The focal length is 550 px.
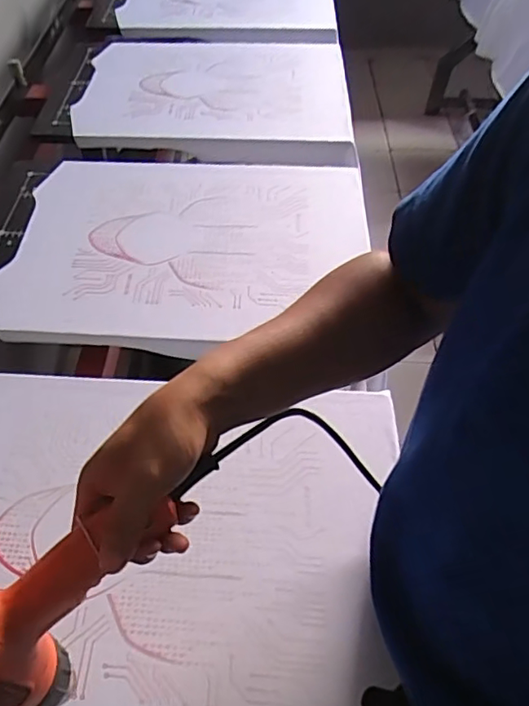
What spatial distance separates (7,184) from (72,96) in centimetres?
29.9

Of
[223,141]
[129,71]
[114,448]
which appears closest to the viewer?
[114,448]

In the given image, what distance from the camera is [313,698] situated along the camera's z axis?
1.544 ft

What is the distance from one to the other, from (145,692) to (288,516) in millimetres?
206

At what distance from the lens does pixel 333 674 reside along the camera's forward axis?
48.5cm

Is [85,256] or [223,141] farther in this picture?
[223,141]

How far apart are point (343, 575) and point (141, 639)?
19.7cm

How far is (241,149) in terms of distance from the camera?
104.4 cm

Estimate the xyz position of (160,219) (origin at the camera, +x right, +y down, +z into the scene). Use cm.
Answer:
(-16.9, -21.5, 87.4)

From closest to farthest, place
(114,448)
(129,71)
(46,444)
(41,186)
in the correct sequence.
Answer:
(114,448)
(46,444)
(41,186)
(129,71)

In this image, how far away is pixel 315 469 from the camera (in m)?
0.605

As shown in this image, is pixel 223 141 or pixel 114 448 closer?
pixel 114 448

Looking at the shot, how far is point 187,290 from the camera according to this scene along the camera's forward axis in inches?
30.39

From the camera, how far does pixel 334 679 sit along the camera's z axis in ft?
1.584

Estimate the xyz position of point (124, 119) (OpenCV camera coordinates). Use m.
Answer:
(-0.278, -0.459, 1.068)

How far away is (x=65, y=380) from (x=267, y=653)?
0.372 meters

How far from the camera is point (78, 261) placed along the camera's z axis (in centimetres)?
80.7

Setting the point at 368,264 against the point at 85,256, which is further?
the point at 85,256

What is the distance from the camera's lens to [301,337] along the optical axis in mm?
412

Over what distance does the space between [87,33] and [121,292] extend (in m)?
0.885

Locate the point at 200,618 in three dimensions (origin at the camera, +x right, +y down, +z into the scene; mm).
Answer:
(-60, 241, 499)

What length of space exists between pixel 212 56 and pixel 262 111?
0.957ft

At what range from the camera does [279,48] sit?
1278 millimetres
